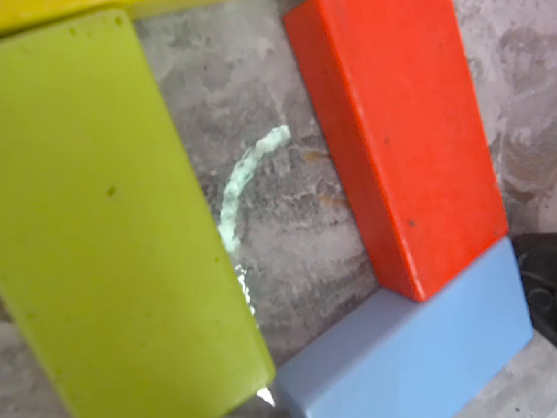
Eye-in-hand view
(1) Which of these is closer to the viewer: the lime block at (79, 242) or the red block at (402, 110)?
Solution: The lime block.
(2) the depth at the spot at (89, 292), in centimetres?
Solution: 6.2 centimeters.
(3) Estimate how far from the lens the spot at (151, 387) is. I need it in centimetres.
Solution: 6.7 centimeters.
